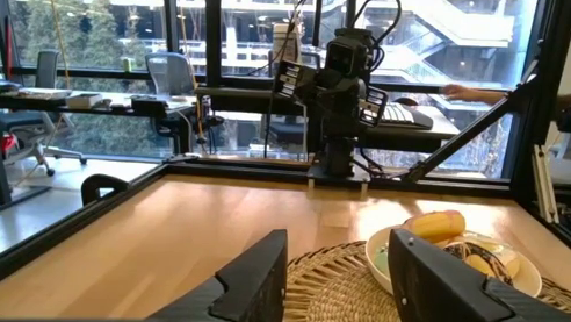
[request] Which is the more faraway one, point <245, 80> or point <416, 185>?
[reply] Probably point <245, 80>.
[request] Okay, point <109, 13> versus point <551, 205>: which one's closer to the camera?
[reply] Pretty sure it's point <551, 205>.
[request] distance camera point <554, 187>
Round it.
[reply] It's about 28 inches away.
[request] Tell me the distance from the viewpoint to point <342, 87>. Round it.
[reply] The depth is 22 inches.
[request] What's the range from the camera to point <405, 121>? Round it.
[reply] Approximately 41 inches.
